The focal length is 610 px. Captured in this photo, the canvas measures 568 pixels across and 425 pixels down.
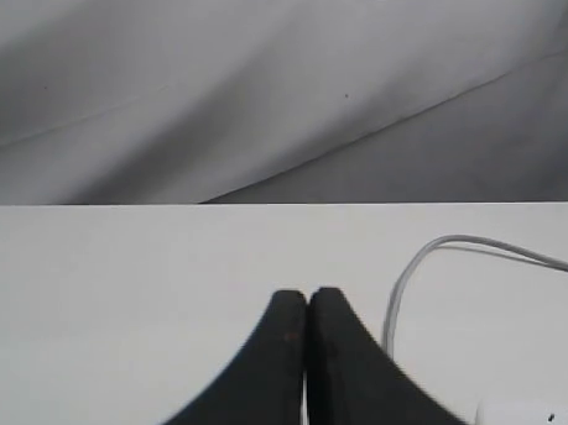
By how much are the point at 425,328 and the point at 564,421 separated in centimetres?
14.6

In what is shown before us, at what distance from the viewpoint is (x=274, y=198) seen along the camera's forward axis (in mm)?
1037

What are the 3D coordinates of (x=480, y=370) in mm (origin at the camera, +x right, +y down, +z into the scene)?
(143, 114, 443)

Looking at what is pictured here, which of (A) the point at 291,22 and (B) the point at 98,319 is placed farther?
(A) the point at 291,22

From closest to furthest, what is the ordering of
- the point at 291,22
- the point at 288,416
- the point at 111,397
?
the point at 288,416, the point at 111,397, the point at 291,22

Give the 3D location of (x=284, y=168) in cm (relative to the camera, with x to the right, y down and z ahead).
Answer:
(0.0, -7.4, 101.5)

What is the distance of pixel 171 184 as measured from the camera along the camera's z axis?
3.289 feet

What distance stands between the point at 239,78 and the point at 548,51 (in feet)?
1.655

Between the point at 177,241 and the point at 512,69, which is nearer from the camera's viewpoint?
the point at 177,241

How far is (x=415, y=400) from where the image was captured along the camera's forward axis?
0.251 ft

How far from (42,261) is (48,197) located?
0.416 metres

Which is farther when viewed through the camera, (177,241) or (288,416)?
(177,241)

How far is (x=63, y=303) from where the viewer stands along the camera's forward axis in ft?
1.739

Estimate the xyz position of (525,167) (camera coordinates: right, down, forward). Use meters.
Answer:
(0.426, -0.080, 1.064)

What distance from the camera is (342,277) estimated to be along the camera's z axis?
0.567 metres

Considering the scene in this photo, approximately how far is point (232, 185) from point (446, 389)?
0.649 meters

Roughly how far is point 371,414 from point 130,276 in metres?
0.522

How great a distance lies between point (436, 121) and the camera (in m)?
1.009

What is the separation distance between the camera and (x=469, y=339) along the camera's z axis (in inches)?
18.79

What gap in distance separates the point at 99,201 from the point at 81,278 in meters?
0.452

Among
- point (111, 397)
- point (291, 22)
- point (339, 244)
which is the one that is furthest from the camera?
point (291, 22)

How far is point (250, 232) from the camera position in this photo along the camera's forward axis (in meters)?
0.653

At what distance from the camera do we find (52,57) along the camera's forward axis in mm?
891
